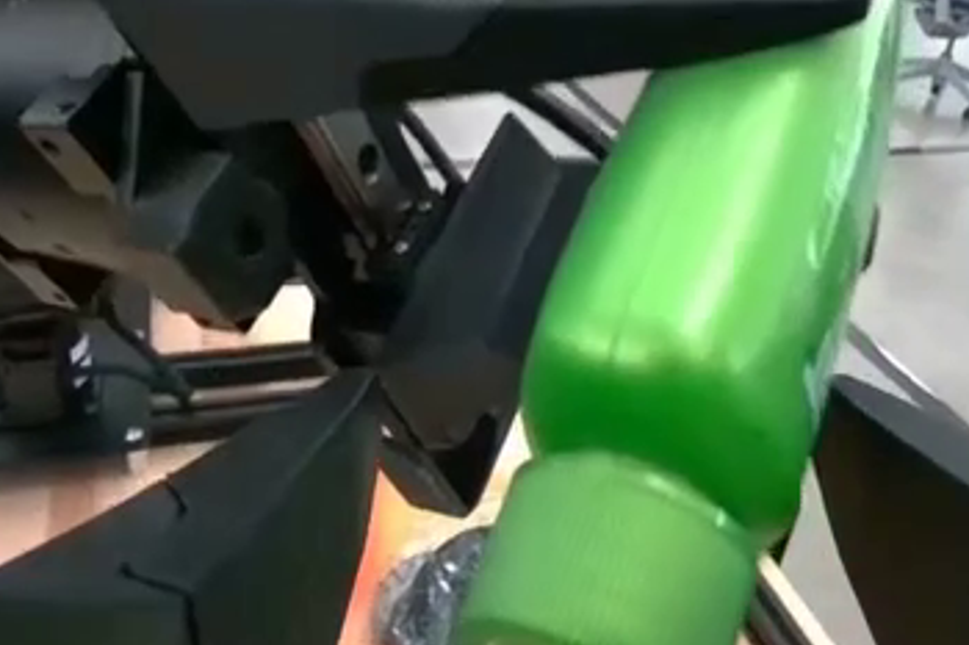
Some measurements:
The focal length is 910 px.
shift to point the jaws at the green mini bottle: Right: 0 inches, up: 1 inch.
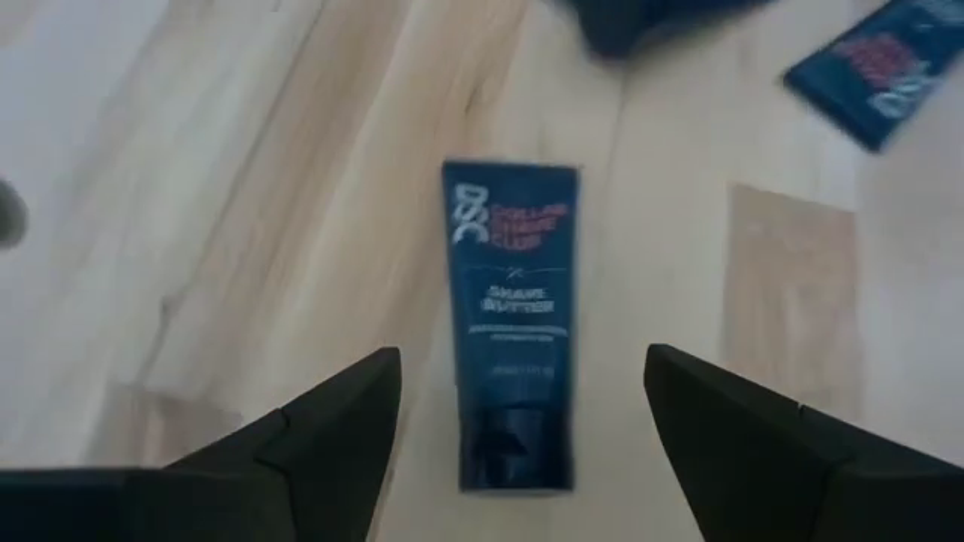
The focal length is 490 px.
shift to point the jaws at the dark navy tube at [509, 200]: Left: 0 inches, up: 1 inch.
